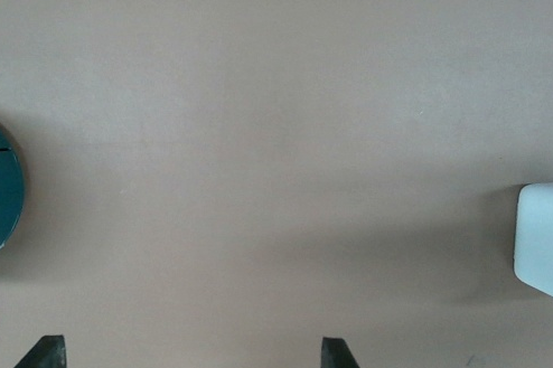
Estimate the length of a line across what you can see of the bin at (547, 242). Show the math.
True size ~ 14.2 cm
Opposite edges: (544, 184), (544, 292)
Size in the image = 292 - 184 = 108 px
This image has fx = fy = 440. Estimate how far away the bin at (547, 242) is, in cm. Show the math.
Depth = focal length * true size / size in the image = 440 * 14.2 / 108 = 57.9 cm
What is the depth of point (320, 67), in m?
0.589
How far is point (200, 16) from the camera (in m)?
0.582
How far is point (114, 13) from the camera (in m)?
0.583
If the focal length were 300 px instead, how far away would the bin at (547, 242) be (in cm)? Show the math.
Depth = focal length * true size / size in the image = 300 * 14.2 / 108 = 39.4 cm
